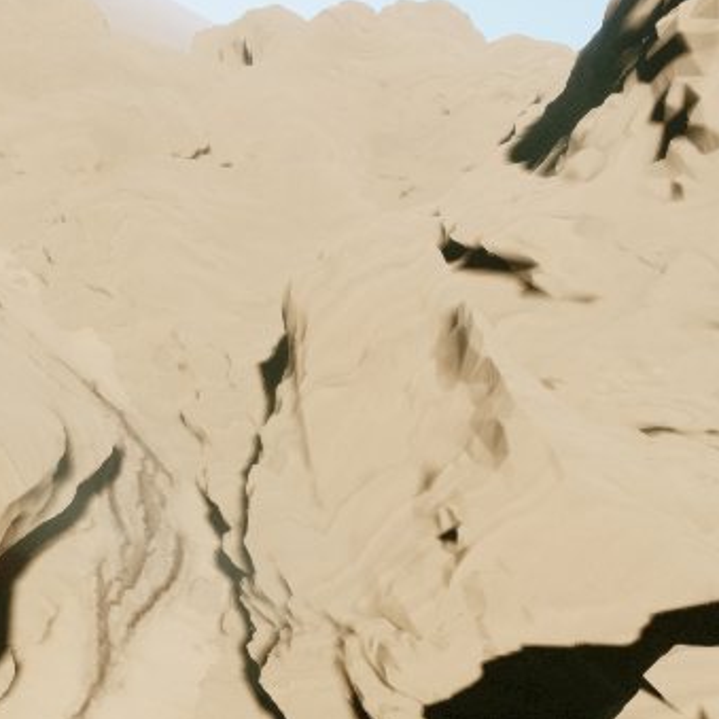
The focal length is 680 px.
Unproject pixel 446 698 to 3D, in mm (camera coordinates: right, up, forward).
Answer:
(2231, -8972, 17724)

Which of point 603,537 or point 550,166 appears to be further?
point 550,166

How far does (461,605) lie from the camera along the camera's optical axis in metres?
18.5

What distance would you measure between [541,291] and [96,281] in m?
27.9

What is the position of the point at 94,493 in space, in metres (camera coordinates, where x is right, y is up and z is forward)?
(-12.63, -6.35, 30.29)

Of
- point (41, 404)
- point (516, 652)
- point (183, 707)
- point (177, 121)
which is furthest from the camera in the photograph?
point (177, 121)

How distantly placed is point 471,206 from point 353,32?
130 feet

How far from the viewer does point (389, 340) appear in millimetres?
23487

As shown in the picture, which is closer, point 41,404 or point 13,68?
point 41,404

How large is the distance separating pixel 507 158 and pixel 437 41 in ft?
99.3

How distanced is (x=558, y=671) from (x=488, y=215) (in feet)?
47.6

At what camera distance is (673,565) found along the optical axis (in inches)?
664

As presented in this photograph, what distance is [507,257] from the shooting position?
23.8 m

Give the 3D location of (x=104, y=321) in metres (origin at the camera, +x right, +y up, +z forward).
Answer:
(-16.01, 2.40, 40.91)

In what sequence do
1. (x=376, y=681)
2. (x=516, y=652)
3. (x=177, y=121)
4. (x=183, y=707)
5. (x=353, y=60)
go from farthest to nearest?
(x=353, y=60) > (x=177, y=121) > (x=183, y=707) > (x=376, y=681) > (x=516, y=652)

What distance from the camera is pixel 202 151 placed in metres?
50.1

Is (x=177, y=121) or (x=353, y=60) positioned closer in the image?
(x=177, y=121)

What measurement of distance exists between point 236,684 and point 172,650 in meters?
3.11

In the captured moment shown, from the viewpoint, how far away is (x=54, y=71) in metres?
49.1

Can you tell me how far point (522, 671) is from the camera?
668 inches

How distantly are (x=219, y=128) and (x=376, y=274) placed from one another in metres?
33.1

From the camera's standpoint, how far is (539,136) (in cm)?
3179

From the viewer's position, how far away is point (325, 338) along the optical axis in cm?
2508
